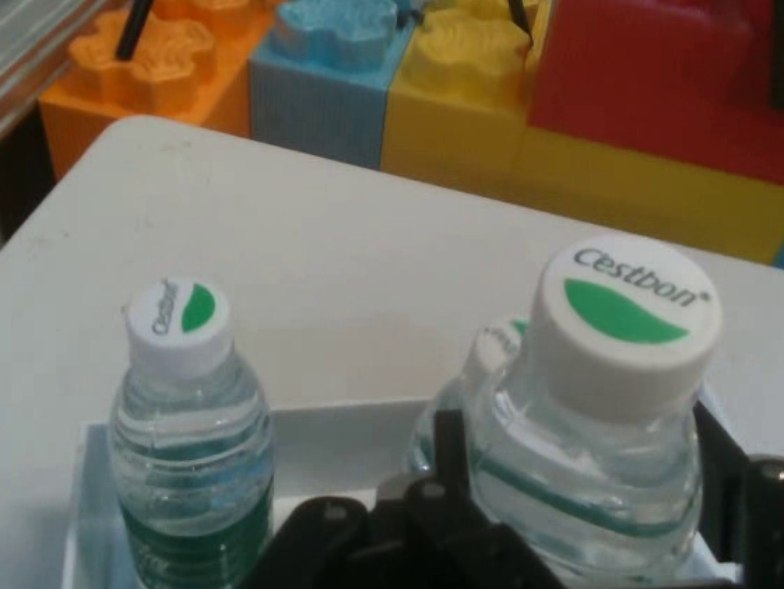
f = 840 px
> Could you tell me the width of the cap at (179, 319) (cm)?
About 3.1 centimeters across.
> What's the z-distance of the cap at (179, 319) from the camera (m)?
It's 0.266 meters away.
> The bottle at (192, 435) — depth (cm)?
Roughly 28.7 centimeters from the viewpoint.
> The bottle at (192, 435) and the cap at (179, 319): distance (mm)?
It's about 45 millimeters.
